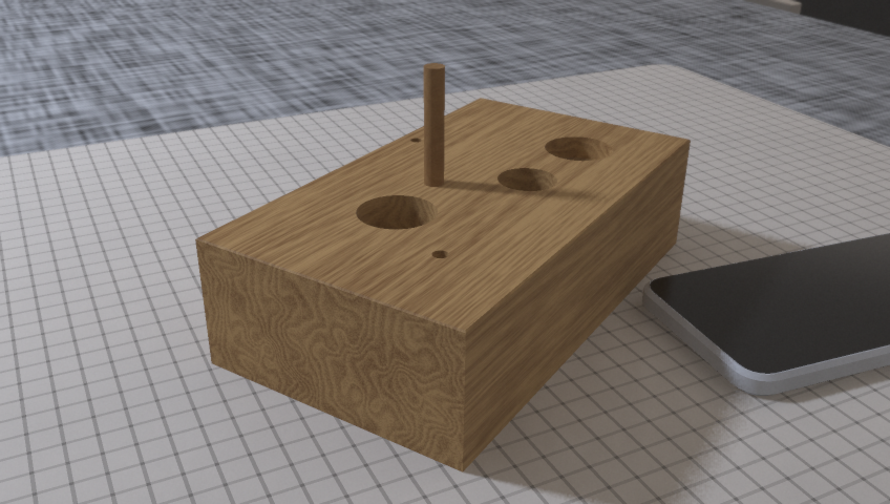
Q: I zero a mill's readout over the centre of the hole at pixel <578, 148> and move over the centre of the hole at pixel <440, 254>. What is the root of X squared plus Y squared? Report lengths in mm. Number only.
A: 103
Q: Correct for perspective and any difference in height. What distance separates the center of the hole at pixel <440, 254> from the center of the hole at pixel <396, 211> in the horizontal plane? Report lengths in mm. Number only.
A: 33
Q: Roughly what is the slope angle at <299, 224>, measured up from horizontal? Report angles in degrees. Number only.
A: 0
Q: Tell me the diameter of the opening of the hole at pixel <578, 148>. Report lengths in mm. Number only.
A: 26
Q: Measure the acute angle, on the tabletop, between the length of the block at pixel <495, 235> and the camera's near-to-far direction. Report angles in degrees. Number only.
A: 32
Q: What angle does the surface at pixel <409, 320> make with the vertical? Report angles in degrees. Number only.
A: 0
